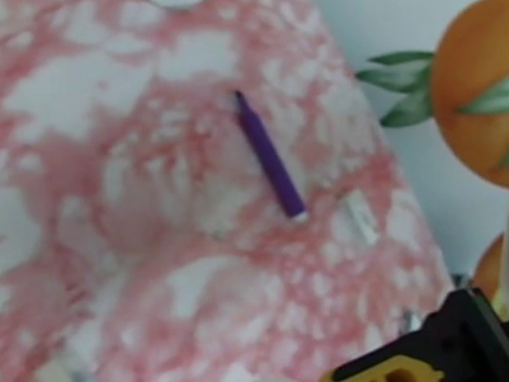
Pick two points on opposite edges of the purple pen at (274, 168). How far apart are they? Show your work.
Physical size ~ 12.1 cm
Endpoints: (234, 92), (300, 218)
Size in the image = sqrt((300 - 234)**2 + (218 - 92)**2) = 142 px
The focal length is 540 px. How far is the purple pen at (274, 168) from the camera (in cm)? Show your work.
Distance = focal length * physical size / size in the image = 540 * 12.1 / 142 = 46.0 cm
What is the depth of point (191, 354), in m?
0.342
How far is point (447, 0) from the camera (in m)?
0.609
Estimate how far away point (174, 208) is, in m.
0.375
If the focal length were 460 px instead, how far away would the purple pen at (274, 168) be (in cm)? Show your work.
Distance = focal length * physical size / size in the image = 460 * 12.1 / 142 = 39.2 cm
